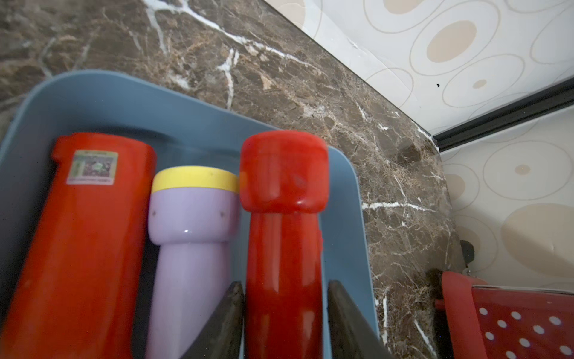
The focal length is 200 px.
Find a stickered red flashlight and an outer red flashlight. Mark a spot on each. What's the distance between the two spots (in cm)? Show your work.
Stickered red flashlight: pixel (84, 233), depth ≈ 7.7 cm
Outer red flashlight: pixel (284, 192), depth ≈ 8.0 cm
Offset across the image ≈ 7.8 cm
Depth offset = 8.0 − 7.7 = 0.3 cm
Distance = √(offset across the image² + depth offset²) = √(7.8² + 0.3²) = 7.8 cm
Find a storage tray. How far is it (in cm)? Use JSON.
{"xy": [93, 93], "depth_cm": 9.1}
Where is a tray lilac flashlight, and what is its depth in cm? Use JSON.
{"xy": [189, 236], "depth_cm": 9.1}
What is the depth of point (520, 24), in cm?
27.6
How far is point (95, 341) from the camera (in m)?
0.07
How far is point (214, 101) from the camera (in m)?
0.16
